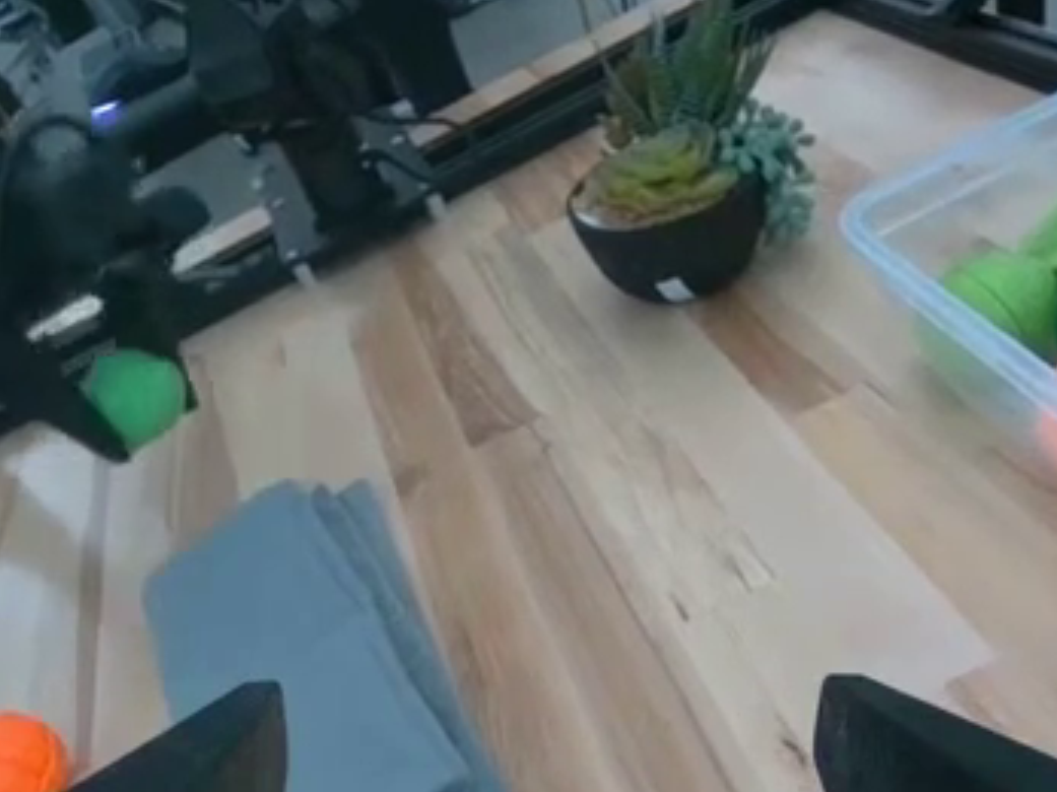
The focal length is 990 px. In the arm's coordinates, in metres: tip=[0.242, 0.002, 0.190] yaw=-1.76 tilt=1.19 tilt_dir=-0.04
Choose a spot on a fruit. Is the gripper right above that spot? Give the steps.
Fruit: pixel (132, 394)
Spot straight below the gripper: below the picture
Gap right in the picture ~ -0.230 m
Gap up in the picture ~ 0.334 m
Picture right, in the arm's axes = (cos(yaw), sin(yaw)) = (cos(-1.76), sin(-1.76)) = (-0.188, -0.982)
Picture up, in the arm's axes = (-sin(yaw), cos(yaw)) = (0.982, -0.188)
Move = gap right * picture right + gap up * picture up = -0.230 * (-0.188, -0.982) + 0.334 * (0.982, -0.188) = (0.371, 0.163) m
Goal = tip + move = (0.242, 0.002) + (0.371, 0.163) = (0.613, 0.165) m
Distance to move = sqrt(0.371**2 + 0.163**2) = 0.405 m
Lined up (within 0.02 m)? 0.405 >= 0.02, so no
